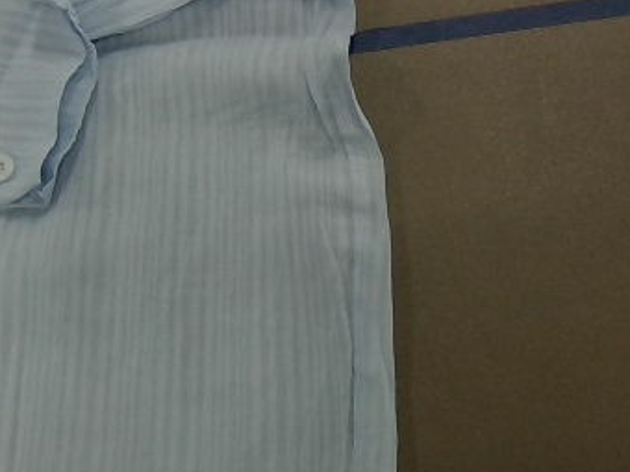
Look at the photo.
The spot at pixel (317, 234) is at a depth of 30.4 centimeters.
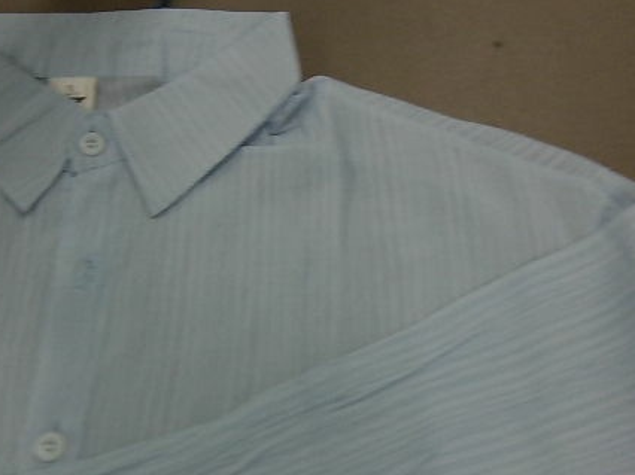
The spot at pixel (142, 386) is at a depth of 29.8 centimeters.
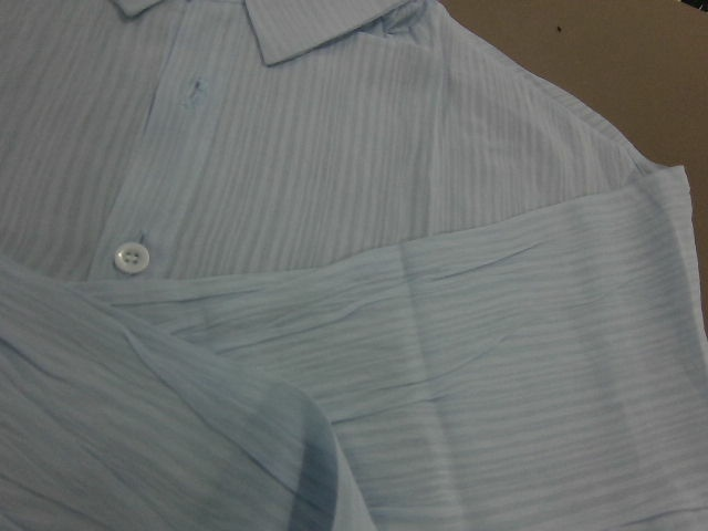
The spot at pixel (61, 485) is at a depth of 15.8 centimeters.
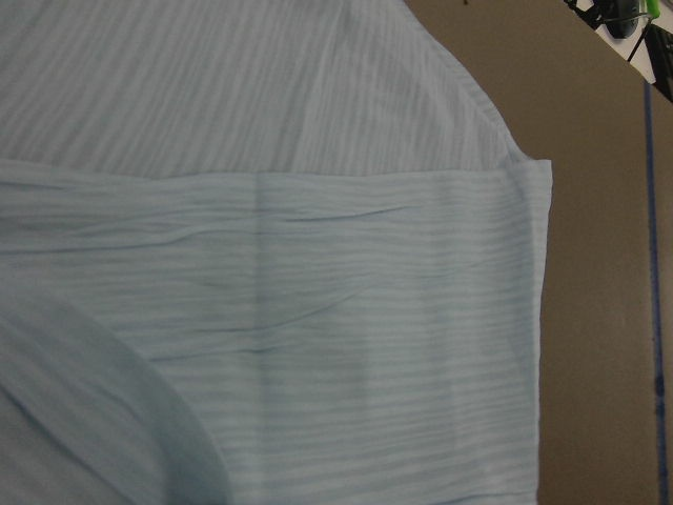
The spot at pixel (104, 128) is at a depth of 16.9 centimeters.
